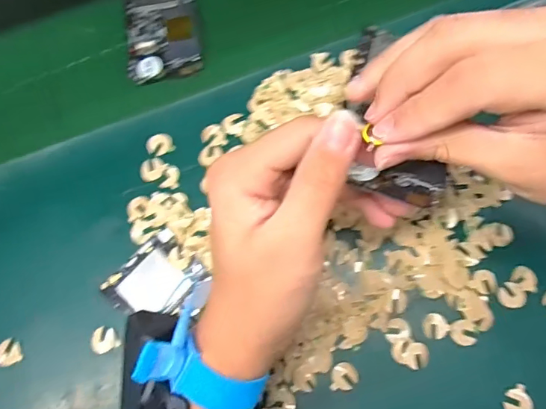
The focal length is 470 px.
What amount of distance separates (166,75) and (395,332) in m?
0.279

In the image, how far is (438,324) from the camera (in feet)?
1.090

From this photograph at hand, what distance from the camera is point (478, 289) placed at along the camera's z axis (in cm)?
33.4

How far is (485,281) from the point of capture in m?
0.334

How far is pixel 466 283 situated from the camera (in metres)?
0.336

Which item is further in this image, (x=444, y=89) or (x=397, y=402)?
(x=397, y=402)

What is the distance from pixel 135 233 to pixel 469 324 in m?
0.254

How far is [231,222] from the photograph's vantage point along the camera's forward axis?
0.228 m

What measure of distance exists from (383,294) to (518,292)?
0.097 meters

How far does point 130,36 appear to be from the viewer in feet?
1.365

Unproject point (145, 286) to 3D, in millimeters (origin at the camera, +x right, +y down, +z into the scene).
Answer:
(-92, 59, 348)

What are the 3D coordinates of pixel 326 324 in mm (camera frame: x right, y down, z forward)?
(38, 84, 334)

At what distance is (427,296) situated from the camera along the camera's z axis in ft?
1.107

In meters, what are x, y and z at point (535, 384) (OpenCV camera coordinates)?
(0.181, 0.124, 0.319)

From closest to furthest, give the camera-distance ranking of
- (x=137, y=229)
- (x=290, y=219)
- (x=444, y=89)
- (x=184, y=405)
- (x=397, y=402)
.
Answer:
(x=444, y=89), (x=290, y=219), (x=184, y=405), (x=397, y=402), (x=137, y=229)

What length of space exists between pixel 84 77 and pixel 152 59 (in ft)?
0.211

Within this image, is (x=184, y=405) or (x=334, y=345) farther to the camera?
(x=334, y=345)

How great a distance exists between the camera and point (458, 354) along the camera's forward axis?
1.070 ft

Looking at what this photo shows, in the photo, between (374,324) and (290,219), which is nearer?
(290,219)

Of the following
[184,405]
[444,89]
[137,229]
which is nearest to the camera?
[444,89]

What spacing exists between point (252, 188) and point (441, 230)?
0.183 meters

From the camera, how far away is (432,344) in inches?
12.98

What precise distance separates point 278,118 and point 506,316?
22.4cm
